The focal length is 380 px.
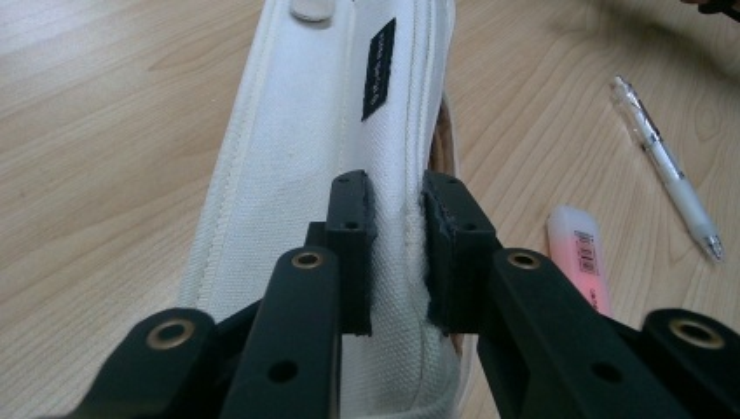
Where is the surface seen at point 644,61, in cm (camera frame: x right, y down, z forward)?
(23.2, -12.5, 31.8)

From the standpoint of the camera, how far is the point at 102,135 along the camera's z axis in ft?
0.574

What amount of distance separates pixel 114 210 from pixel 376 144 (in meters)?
0.118

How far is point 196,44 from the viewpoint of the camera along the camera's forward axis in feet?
0.704

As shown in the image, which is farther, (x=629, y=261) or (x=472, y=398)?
(x=629, y=261)

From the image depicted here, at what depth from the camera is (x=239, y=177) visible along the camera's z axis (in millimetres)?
176

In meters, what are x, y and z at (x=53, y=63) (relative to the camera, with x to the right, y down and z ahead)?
(-0.158, -0.073, 0.188)

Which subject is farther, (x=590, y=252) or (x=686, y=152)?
(x=686, y=152)

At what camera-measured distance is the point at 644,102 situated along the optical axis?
28.9cm

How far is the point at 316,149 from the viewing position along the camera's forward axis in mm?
187

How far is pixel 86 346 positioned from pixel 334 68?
16.9 centimetres

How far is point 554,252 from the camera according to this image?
0.194m

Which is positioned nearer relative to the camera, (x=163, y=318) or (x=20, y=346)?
(x=163, y=318)

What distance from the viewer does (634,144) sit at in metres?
0.262

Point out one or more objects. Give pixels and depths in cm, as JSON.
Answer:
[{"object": "white canvas pencil pouch", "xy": [306, 149], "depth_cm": 18.6}]

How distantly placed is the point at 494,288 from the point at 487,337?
13mm

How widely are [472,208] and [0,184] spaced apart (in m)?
0.188

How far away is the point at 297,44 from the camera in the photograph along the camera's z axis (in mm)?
216
